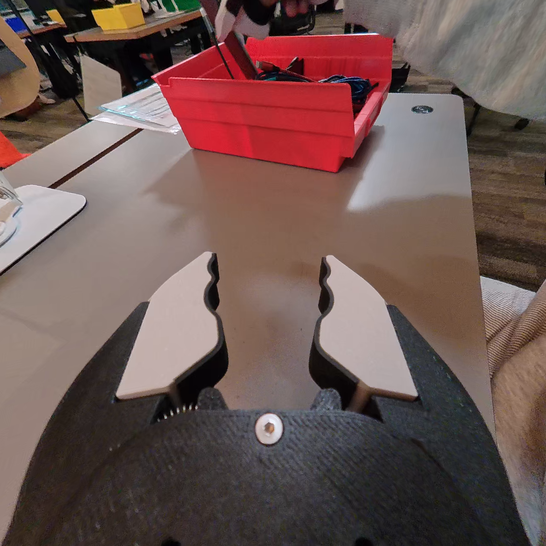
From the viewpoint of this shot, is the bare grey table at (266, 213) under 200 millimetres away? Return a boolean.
false
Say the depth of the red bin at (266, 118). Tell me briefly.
Depth: 294 millimetres.
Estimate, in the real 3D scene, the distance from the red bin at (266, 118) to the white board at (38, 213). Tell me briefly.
Somewhere around 347 millimetres.
